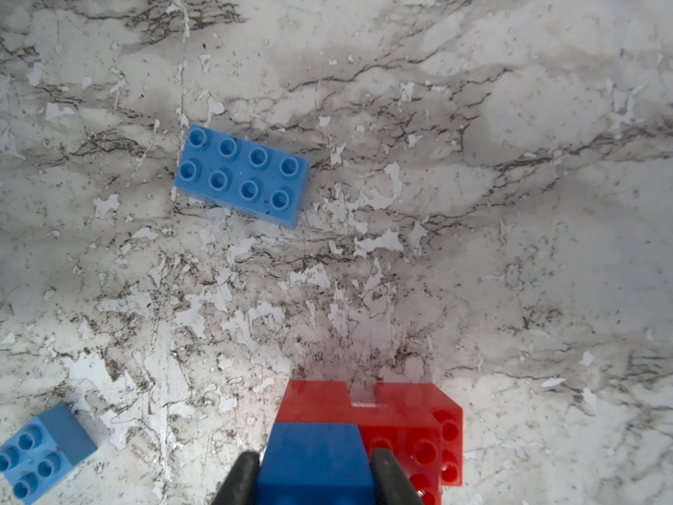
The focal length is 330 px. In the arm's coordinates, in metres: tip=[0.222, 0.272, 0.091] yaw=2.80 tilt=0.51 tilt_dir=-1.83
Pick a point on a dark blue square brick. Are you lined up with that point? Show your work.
Dark blue square brick: at (315, 482)
Going straight down, the gripper lands at: (308, 473)
Gap right in the image ≈ 0.002 m
Gap up in the image ≈ 0.008 m (measured parallel to the ground, though from here the point appears below the landing spot)
Image right, in the arm's axes = (cos(yaw), sin(yaw)) = (cos(2.80), sin(2.80)) = (-0.942, 0.335)
Image up, in the arm's axes = (-sin(yaw), cos(yaw)) = (-0.335, -0.942)
Move = gap right × image right + gap up × image up = 0.002 × (-0.942, 0.335) + 0.008 × (-0.335, -0.942) = (-0.005, -0.007) m
Goal = tip + move = (0.222, 0.272) + (-0.005, -0.007) = (0.217, 0.265) m
Distance to move = √((-0.005)² + (-0.007)²) = 0.009 m
Lined up (within 0.02 m)? 0.009 < 0.02, so yes
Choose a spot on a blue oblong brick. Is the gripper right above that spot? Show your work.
Blue oblong brick: at (242, 175)
Going straight down, the gripper lands at: (308, 473)
Gap right in the image ≈ -0.037 m
Gap up in the image ≈ 0.107 m
Image right, in the arm's axes = (cos(yaw), sin(yaw)) = (cos(2.80), sin(2.80)) = (-0.942, 0.335)
Image up, in the arm's axes = (-sin(yaw), cos(yaw)) = (-0.335, -0.942)
Move = gap right × image right + gap up × image up = -0.037 × (-0.942, 0.335) + 0.107 × (-0.335, -0.942) = (-0.001, -0.113) m
Goal = tip + move = (0.222, 0.272) + (-0.001, -0.113) = (0.221, 0.159) m
Distance to move = √((-0.001)² + (-0.113)²) = 0.113 m
Lined up (within 0.02 m)? 0.113 ≥ 0.02, so no
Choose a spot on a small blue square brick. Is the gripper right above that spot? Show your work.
Small blue square brick: at (43, 454)
Going straight down, the gripper lands at: (308, 473)
Gap right in the image ≈ -0.140 m
Gap up in the image ≈ -0.027 m (measured parallel to the ground, though from here the point appears above the landing spot)
Image right, in the arm's axes = (cos(yaw), sin(yaw)) = (cos(2.80), sin(2.80)) = (-0.942, 0.335)
Image up, in the arm's axes = (-sin(yaw), cos(yaw)) = (-0.335, -0.942)
Move = gap right × image right + gap up × image up = -0.140 × (-0.942, 0.335) + (-0.027) × (-0.335, -0.942) = (0.141, -0.021) m
Goal = tip + move = (0.222, 0.272) + (0.141, -0.021) = (0.363, 0.251) m
Distance to move = √(0.141² + (-0.021)²) = 0.143 m
Lined up (within 0.02 m)? 0.143 ≥ 0.02, so no
